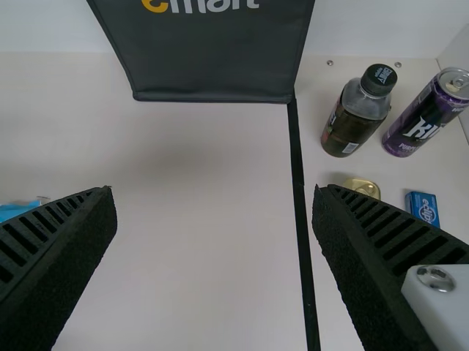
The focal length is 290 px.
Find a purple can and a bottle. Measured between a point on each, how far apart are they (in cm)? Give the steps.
Purple can: at (443, 99), depth ≈ 36.6 cm
Bottle: at (362, 107), depth ≈ 38.5 cm
Gap in the image plane ≈ 9.7 cm
Depth gap = 38.5 − 36.6 = 1.9 cm
Straight-line distance = √(gap in the image plane² + depth gap²) = √(9.7² + 1.9²) = 9.9 cm
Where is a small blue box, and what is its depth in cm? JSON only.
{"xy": [421, 204], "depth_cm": 43.3}
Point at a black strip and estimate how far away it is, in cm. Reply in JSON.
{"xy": [294, 128], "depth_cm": 52.3}
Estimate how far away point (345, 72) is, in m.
0.58
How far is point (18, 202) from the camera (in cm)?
45.6
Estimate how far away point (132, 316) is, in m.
0.39
